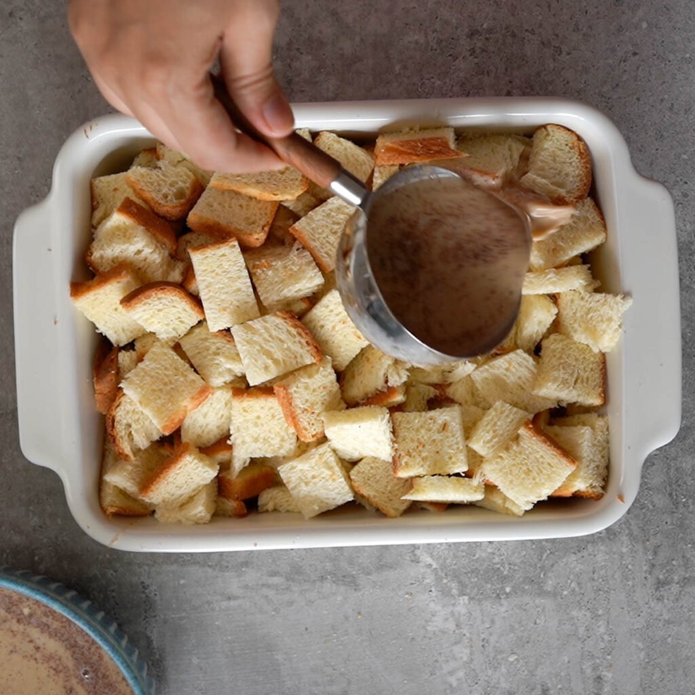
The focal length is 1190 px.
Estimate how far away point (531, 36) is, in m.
0.76
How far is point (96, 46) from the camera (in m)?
0.55
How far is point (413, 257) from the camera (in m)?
0.63
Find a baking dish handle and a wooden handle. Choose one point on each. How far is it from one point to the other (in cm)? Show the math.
Baking dish handle: at (653, 320), depth ≈ 67.7 cm
Wooden handle: at (286, 144), depth ≈ 57.5 cm
Difference across the image ≈ 22.0 cm
Depth difference = 67.7 − 57.5 = 10.2 cm
Distance = √(difference across the image² + depth difference²) = √(22.0² + 10.2²) = 24.2 cm
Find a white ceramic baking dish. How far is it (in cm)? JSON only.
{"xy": [71, 336], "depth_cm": 67.8}
